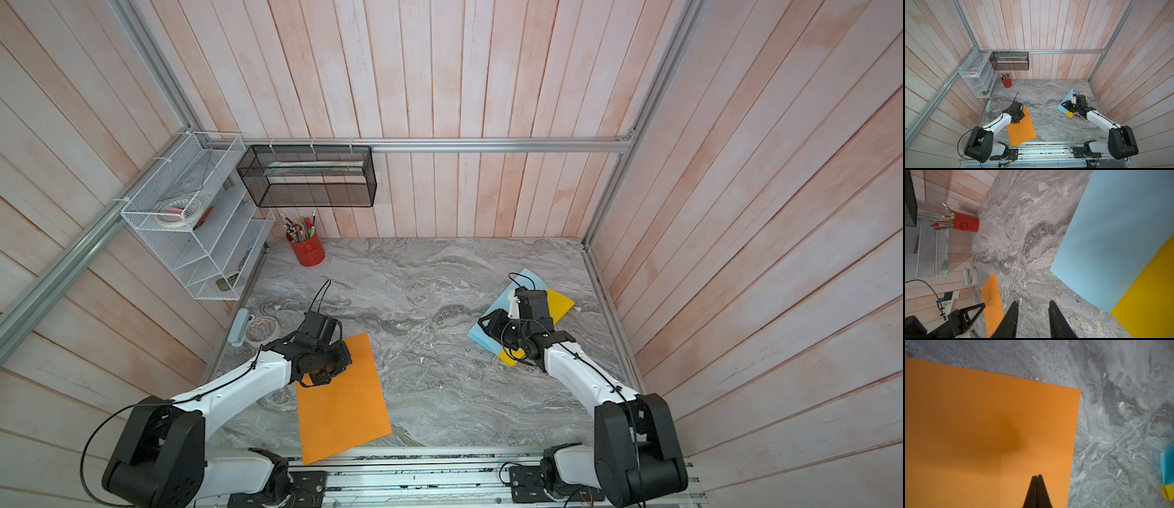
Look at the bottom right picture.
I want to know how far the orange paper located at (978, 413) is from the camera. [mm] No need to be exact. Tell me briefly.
Maybe 99 mm.
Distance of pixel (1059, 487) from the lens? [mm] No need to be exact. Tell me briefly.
Around 147 mm.
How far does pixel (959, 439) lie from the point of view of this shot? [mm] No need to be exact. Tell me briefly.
Roughly 97 mm.
